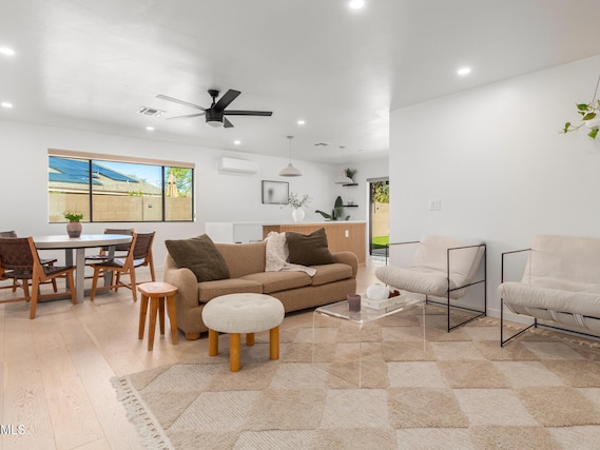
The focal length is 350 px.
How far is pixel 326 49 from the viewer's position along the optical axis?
298 centimetres

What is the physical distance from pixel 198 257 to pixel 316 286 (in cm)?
131

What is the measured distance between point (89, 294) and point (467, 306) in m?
4.67

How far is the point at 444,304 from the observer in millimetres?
4145

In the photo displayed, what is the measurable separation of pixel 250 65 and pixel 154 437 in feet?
9.92

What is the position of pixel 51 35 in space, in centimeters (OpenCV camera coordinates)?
(-193, -147, 265)

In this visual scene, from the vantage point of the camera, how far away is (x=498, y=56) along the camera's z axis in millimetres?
3133

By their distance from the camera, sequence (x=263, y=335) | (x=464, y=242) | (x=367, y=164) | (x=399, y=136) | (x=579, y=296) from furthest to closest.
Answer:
(x=367, y=164) > (x=399, y=136) > (x=464, y=242) > (x=263, y=335) > (x=579, y=296)

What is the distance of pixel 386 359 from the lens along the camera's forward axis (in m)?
2.56

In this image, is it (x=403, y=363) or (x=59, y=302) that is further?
(x=59, y=302)

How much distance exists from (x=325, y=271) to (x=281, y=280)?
24.4 inches

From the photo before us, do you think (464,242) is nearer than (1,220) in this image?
Yes

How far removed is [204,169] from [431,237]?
15.3 ft

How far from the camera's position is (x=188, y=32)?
2.67 m

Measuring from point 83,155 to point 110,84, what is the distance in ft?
8.03

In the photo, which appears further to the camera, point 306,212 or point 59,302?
point 306,212

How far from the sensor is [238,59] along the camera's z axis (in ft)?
10.4

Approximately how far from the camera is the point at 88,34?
2652 mm

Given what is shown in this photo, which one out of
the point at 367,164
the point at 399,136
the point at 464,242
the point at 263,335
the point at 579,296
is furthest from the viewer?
the point at 367,164

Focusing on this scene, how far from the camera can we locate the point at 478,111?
3.87 m

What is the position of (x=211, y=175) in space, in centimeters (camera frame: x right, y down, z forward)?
(-181, -101, 707)

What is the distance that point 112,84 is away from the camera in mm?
3660

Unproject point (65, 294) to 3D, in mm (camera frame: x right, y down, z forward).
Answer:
(-2841, 845, 4150)
